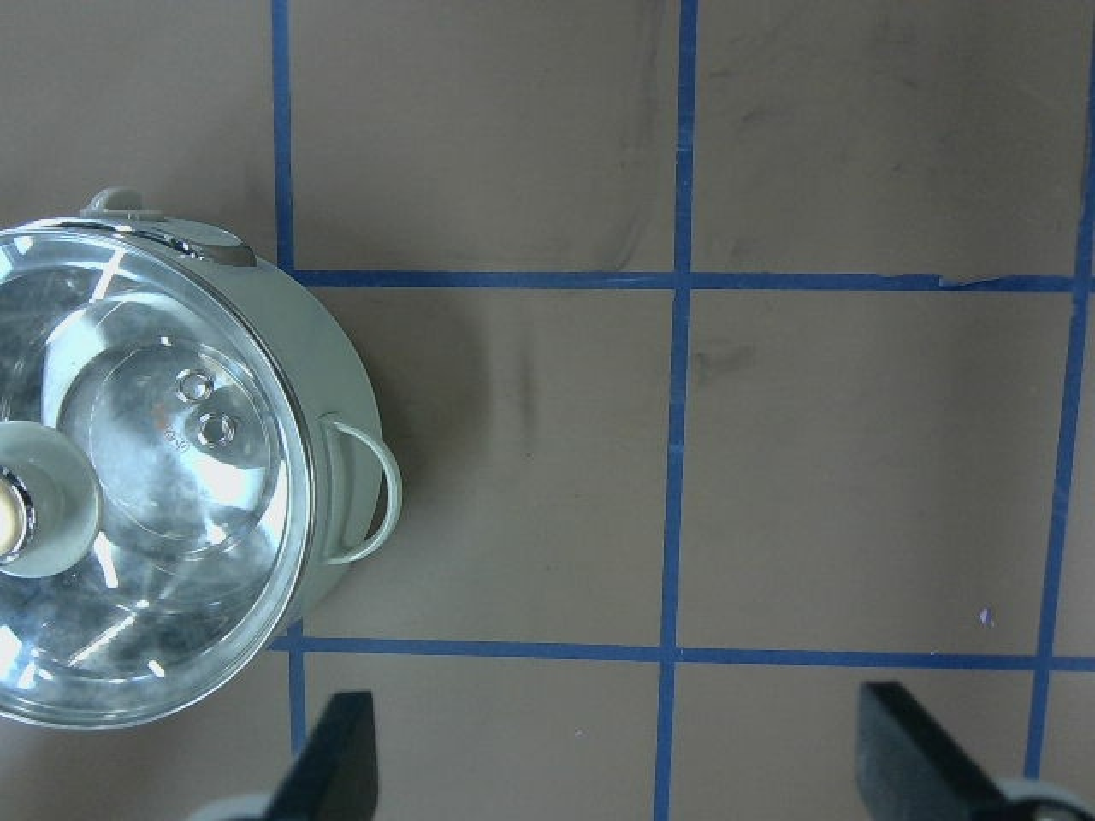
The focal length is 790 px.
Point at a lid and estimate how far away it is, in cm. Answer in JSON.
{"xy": [158, 488], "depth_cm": 44.8}
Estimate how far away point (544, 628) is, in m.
0.512
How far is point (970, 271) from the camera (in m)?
0.471
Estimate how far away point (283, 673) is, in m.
0.524
